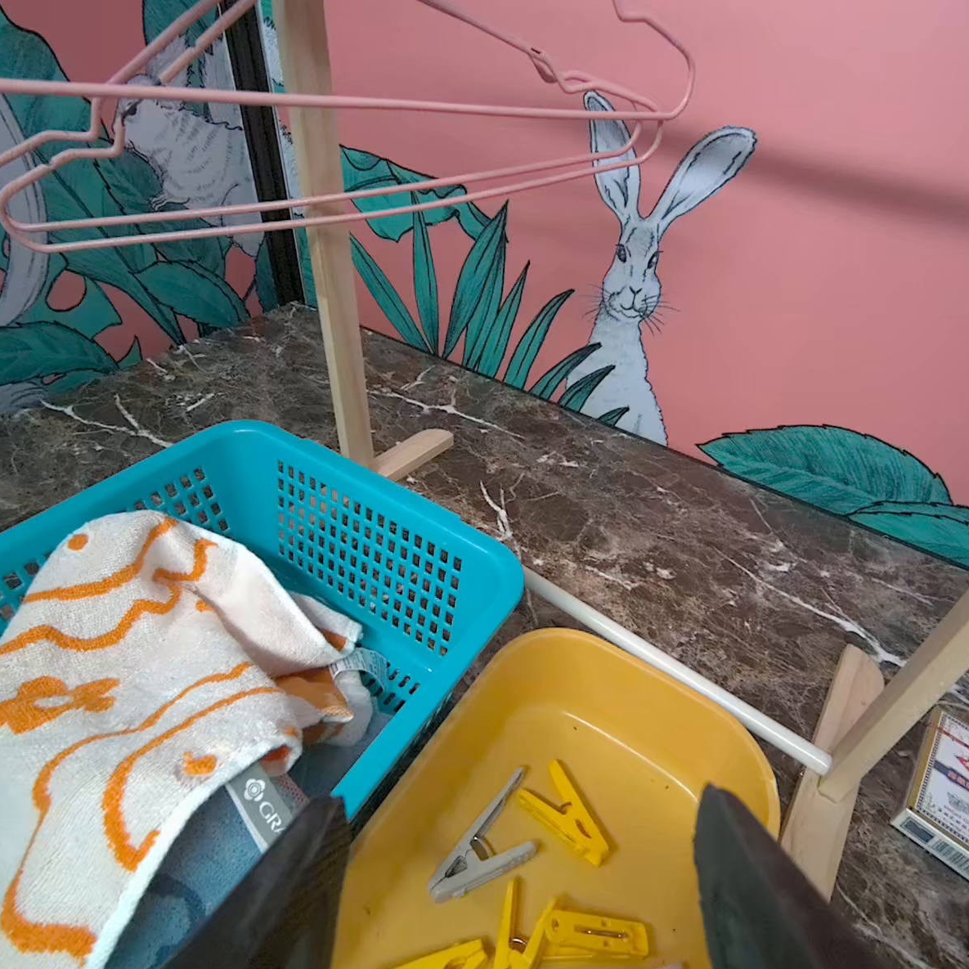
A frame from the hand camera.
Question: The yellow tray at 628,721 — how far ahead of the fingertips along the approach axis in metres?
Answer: 0.190 metres.

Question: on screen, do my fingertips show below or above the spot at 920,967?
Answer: Above.

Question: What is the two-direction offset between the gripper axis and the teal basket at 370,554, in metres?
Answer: Left by 0.101 metres, down by 0.111 metres.

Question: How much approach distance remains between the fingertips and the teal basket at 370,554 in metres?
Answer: 0.263 metres.

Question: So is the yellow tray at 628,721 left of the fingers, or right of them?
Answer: Right.

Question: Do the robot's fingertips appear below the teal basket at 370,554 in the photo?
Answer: Yes.

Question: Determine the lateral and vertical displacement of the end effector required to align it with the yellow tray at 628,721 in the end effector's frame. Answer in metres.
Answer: Right by 0.070 metres, down by 0.180 metres.

